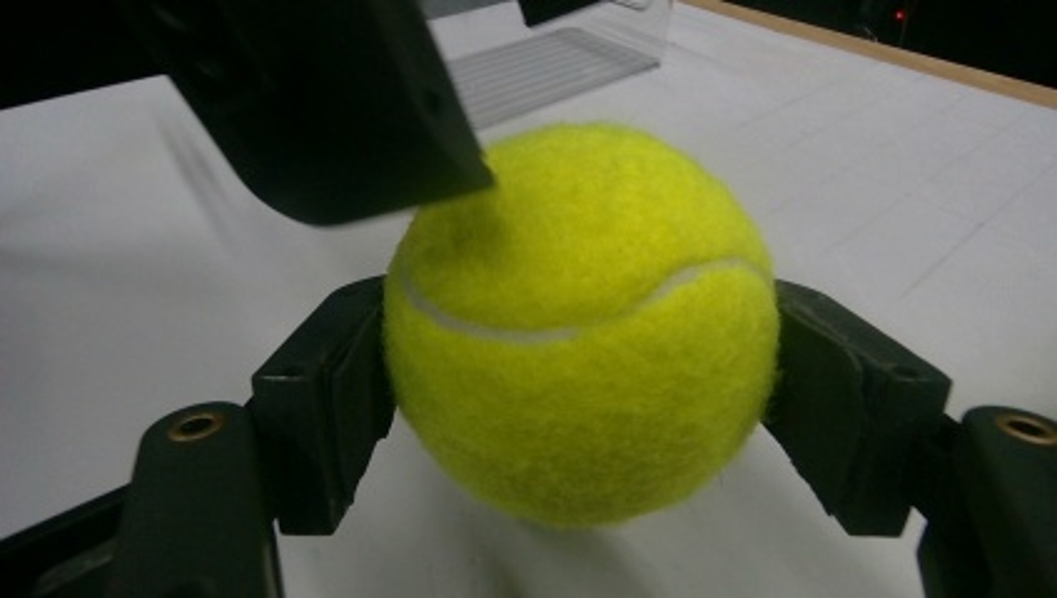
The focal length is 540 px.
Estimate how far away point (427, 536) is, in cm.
13.3
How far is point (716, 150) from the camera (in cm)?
27.3
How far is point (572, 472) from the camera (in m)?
0.06
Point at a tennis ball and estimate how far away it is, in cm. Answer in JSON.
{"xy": [582, 330], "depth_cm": 5.6}
